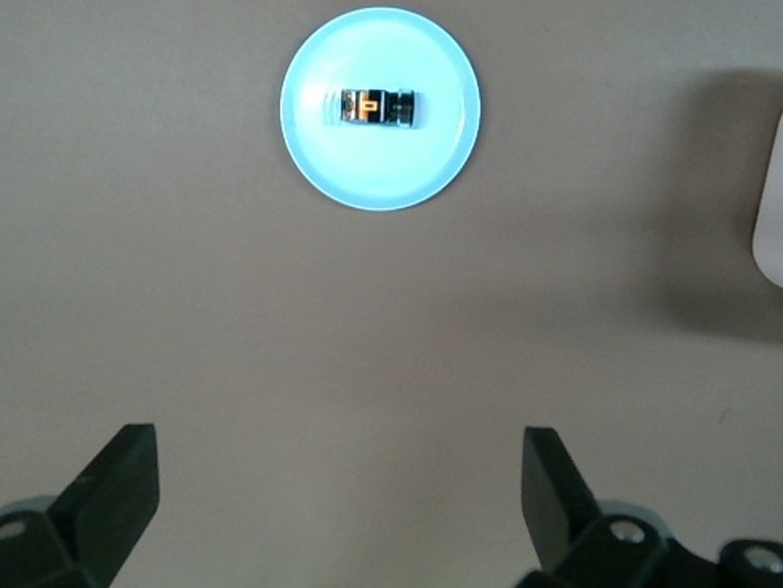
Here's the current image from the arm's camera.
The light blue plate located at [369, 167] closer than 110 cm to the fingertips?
Yep.
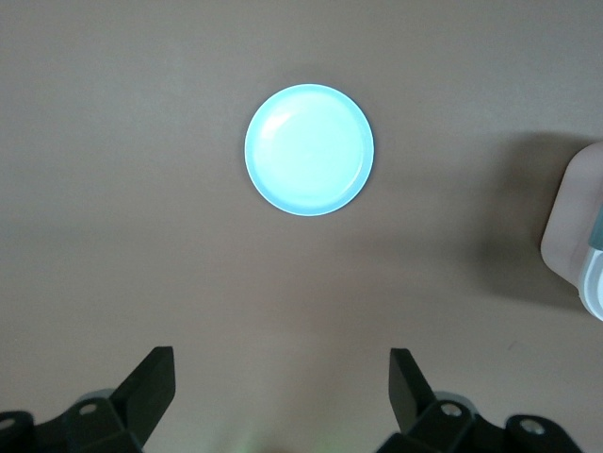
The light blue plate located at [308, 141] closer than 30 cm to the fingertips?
Nope.
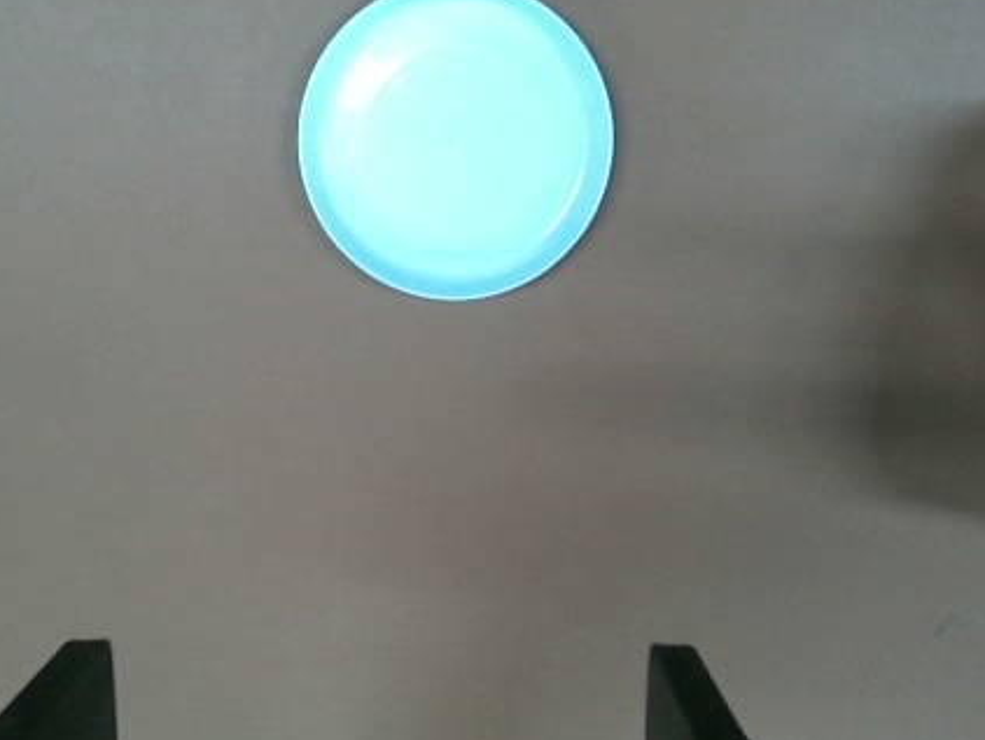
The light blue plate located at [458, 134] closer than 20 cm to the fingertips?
Nope.
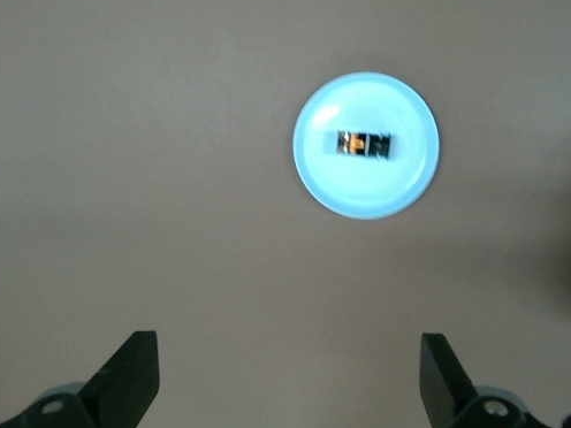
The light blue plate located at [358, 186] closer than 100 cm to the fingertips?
Yep.
